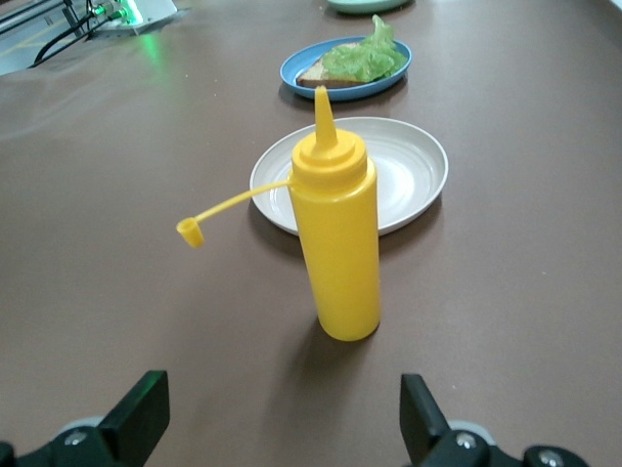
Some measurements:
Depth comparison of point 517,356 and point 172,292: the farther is point 172,292.
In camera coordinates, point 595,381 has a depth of 24.3 centimetres.
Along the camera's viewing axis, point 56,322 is 34.8 centimetres out.
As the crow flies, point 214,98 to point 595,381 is 60.1 centimetres.
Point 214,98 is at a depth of 63.6 centimetres.
